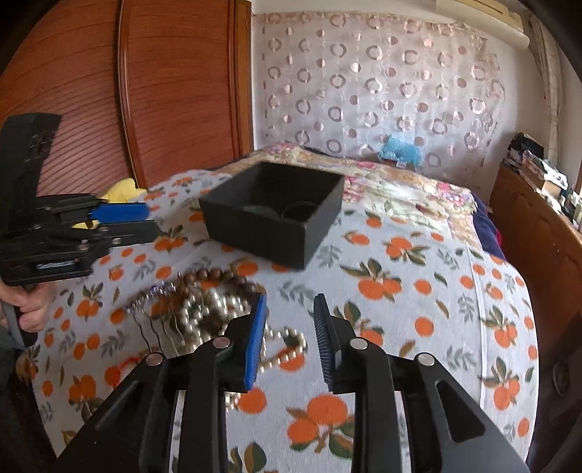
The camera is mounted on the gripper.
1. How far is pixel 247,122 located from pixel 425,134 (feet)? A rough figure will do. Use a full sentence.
As the crow flies, pixel 247,122 to pixel 425,134 is 6ft.
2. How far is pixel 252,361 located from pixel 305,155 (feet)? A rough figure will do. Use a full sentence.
As the crow flies, pixel 252,361 to pixel 305,155 is 5ft.
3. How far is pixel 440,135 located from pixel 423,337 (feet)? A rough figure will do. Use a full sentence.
As the crow flies, pixel 440,135 to pixel 423,337 is 6ft.
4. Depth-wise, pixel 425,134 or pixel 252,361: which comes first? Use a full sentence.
Comparing pixel 425,134 with pixel 252,361, the nearer to the camera is pixel 252,361.
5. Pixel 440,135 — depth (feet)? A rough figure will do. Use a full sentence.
By my estimate, pixel 440,135 is 5ft from the camera.
